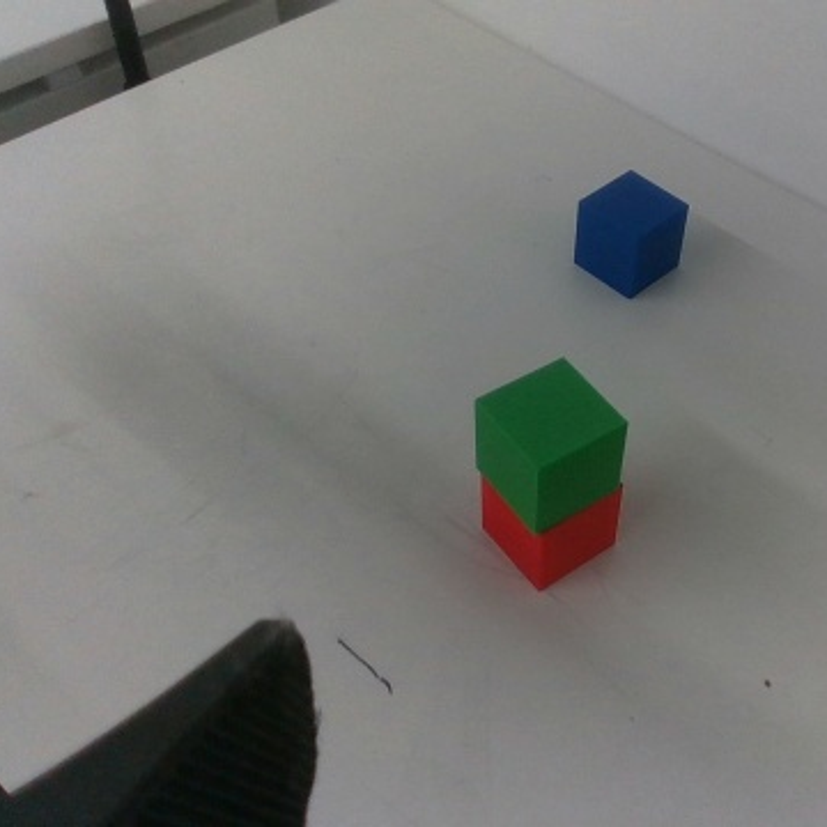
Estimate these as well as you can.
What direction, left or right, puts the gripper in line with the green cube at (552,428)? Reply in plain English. With the gripper as reference, the green cube at (552,428) sits to the left.
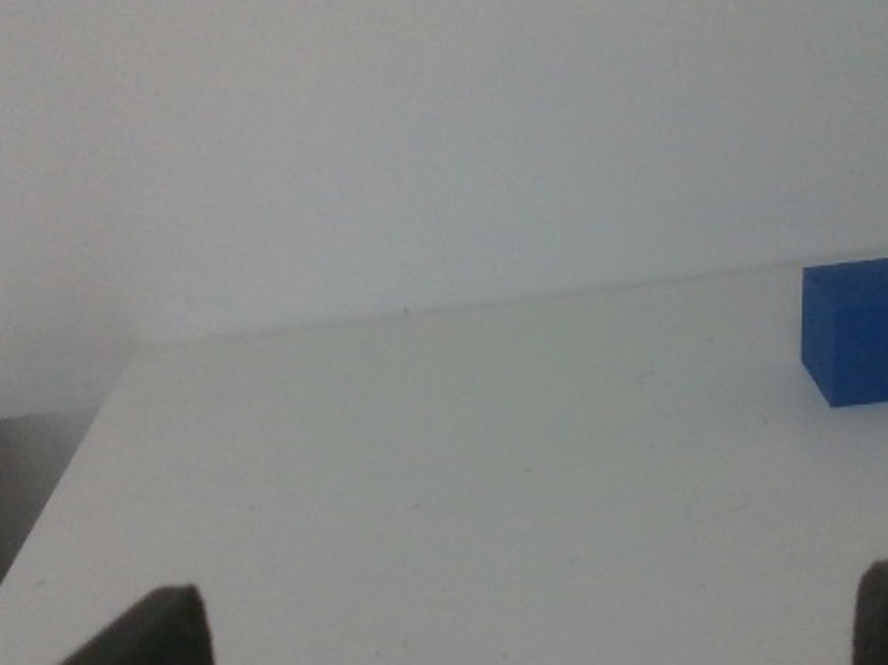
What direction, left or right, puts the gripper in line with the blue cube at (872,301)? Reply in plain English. With the gripper as reference, the blue cube at (872,301) sits to the right.
